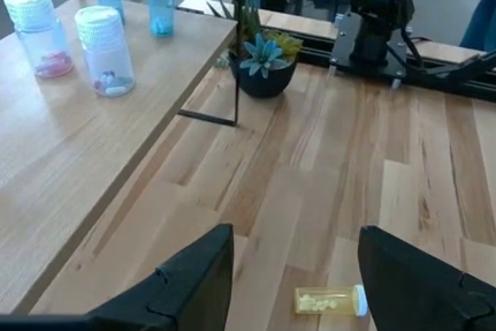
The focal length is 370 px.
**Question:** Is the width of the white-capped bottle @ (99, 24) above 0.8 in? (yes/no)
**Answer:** yes

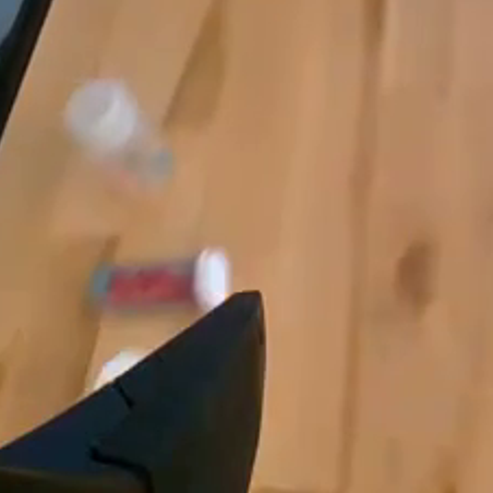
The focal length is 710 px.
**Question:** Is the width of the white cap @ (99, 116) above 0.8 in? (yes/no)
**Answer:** yes

